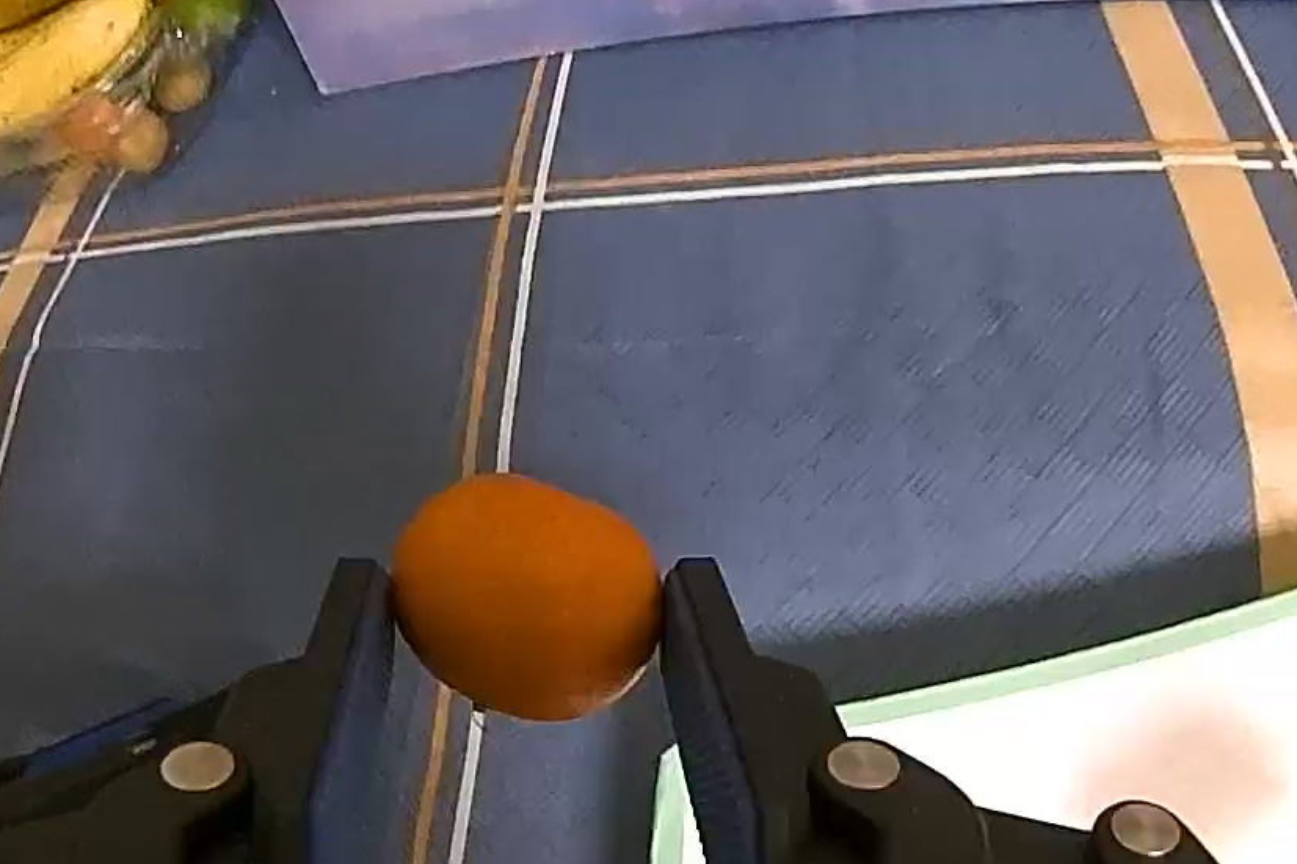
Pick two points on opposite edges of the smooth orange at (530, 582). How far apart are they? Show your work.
Actual size ≈ 3.0 cm
Edge pixels: (488, 712), (562, 489)
Size in the image = sqrt((562 - 488)^2 + (712 - 489)^2) = 235 px
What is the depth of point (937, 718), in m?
0.17
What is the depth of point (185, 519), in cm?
28.1
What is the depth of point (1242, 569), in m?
0.17
